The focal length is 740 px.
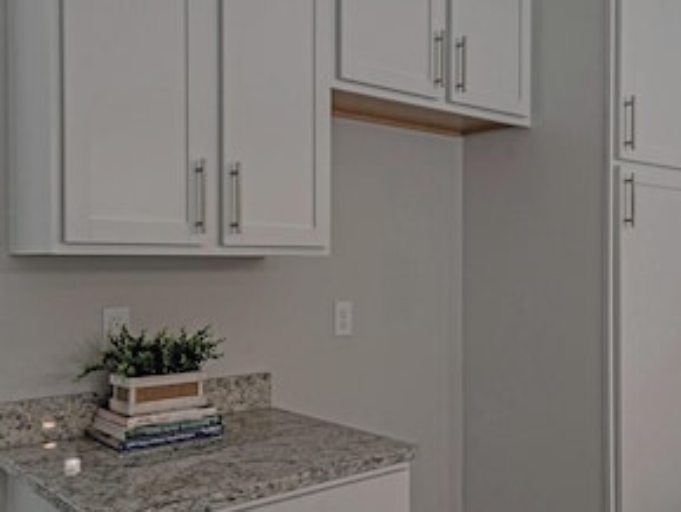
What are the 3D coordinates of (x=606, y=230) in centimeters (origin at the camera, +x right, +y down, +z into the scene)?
(88, -8, 249)

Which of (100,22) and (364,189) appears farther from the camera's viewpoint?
(364,189)

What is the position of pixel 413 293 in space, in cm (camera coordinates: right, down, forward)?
(27, 15, 279)

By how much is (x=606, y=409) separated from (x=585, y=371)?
5.6 inches

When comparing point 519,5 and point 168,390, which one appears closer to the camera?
point 168,390

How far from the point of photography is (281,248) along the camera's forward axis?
196 centimetres

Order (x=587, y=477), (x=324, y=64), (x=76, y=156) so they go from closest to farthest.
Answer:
(x=76, y=156), (x=324, y=64), (x=587, y=477)

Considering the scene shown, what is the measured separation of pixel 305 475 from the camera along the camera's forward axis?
5.28ft

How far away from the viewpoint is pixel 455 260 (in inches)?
116

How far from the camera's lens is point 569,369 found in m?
2.59

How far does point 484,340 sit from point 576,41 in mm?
1122

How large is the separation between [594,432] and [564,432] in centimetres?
12

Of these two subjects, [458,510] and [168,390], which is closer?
[168,390]

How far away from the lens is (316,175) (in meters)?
2.04

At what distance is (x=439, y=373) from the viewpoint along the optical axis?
2.87 meters

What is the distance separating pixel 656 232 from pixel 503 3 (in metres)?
0.97

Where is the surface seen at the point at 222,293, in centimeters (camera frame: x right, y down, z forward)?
(-35, 11, 220)

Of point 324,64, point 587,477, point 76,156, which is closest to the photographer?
point 76,156

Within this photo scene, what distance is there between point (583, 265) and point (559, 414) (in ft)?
1.73

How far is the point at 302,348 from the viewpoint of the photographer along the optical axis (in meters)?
2.42

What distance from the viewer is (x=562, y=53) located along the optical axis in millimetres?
2653

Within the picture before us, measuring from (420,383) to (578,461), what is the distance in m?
0.62

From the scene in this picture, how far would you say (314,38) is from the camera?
2.05 m
